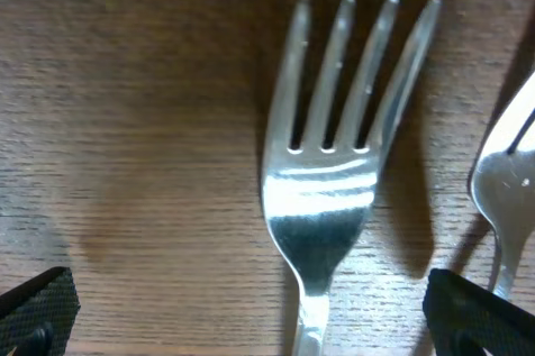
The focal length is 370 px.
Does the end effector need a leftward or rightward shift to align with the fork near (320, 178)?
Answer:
right
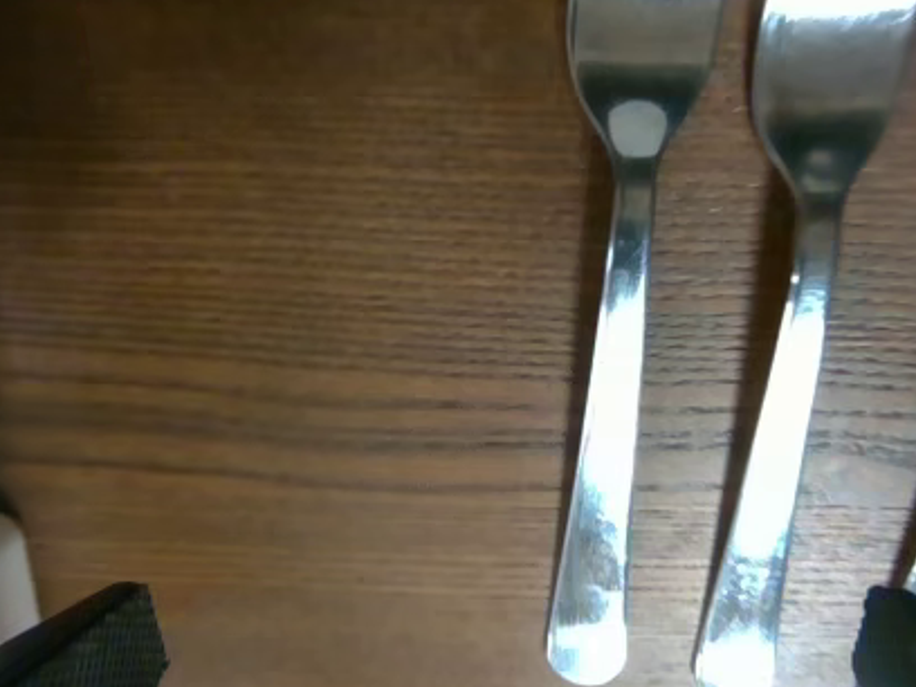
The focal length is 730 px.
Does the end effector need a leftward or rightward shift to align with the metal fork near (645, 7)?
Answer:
right
